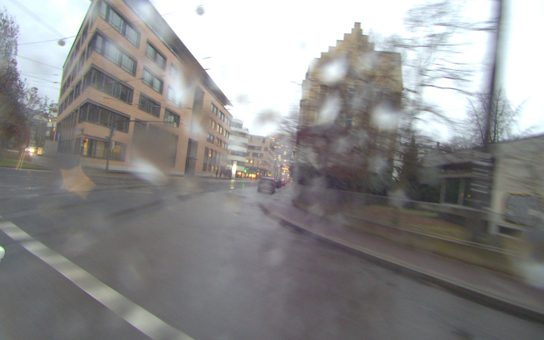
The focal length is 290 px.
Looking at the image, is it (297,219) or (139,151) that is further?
(139,151)

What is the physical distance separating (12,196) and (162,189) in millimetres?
8439

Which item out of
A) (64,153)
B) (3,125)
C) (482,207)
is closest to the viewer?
(482,207)

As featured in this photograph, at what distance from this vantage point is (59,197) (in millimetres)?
9083

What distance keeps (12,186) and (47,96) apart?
64.8ft

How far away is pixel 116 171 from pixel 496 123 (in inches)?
1307

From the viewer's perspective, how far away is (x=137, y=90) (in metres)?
38.0

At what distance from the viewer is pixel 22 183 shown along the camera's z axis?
11591 millimetres

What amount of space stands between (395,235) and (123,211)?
8.03m

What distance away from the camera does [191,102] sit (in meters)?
56.2

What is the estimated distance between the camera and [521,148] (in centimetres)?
1465

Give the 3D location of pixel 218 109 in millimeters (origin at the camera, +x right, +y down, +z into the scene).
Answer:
(-13836, -15208, 75267)

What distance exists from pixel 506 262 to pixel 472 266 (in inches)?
26.5

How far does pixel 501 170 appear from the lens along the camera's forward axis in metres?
15.8

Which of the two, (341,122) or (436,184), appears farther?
(436,184)

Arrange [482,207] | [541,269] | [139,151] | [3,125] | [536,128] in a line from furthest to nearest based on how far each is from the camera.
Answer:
1. [139,151]
2. [3,125]
3. [536,128]
4. [482,207]
5. [541,269]

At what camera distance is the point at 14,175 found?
14.4 m

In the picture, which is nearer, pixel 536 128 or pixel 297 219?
pixel 297 219

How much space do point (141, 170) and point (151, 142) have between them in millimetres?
4551

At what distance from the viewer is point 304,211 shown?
13.5m

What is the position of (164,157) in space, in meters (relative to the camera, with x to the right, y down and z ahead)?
(-17.96, -1.97, 47.96)

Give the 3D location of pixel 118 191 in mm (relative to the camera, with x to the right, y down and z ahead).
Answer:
(-6842, 938, 12822)

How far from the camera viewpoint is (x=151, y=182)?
70.3 ft
